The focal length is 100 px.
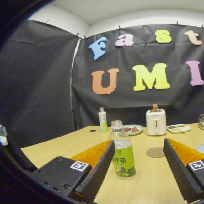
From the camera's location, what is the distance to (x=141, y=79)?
852 millimetres

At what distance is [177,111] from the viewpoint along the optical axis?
2.226 feet

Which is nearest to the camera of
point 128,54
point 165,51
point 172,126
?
point 172,126

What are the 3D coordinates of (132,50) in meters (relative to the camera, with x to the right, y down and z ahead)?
(0.272, -0.632, 0.911)

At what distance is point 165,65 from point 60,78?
1.08m

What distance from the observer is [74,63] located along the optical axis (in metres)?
1.16

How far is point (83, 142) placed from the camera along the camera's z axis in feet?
1.83

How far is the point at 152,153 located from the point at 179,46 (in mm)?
1143

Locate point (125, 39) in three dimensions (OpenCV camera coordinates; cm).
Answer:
(19.4, -84.6, 95.9)

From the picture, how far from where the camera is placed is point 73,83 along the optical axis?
1.12m

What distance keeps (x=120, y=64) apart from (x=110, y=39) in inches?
19.48

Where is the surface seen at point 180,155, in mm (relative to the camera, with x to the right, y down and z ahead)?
(78, 72, 72)

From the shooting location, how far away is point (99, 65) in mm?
1072

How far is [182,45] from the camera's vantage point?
64.1cm

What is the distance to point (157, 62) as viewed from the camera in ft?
2.57

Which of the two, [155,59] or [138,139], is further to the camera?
[155,59]

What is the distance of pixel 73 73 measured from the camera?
1.14m

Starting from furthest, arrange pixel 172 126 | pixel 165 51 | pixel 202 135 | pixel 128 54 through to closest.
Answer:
pixel 128 54 → pixel 165 51 → pixel 172 126 → pixel 202 135

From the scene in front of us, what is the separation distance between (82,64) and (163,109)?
3.468 ft

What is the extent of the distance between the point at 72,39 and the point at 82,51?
0.28 metres

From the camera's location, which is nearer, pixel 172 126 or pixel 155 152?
pixel 155 152

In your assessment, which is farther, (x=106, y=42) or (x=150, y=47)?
(x=106, y=42)

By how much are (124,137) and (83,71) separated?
1.08 metres
